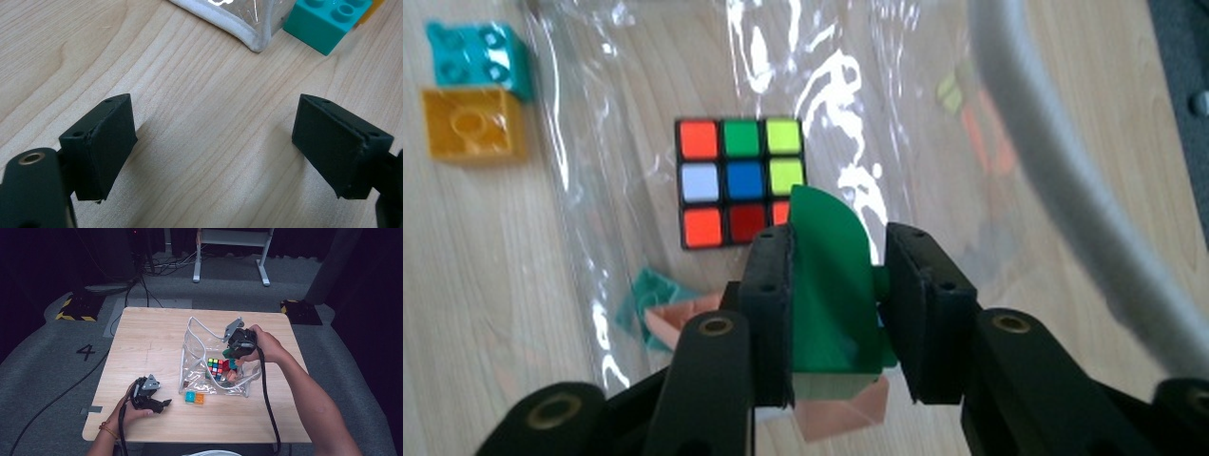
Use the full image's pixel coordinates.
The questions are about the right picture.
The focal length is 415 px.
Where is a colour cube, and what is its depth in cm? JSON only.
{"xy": [742, 179], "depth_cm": 17.7}
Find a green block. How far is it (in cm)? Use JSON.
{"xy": [831, 285], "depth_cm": 9.4}
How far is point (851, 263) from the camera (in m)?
0.10
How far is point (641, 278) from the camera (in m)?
0.21
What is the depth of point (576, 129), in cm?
21.4
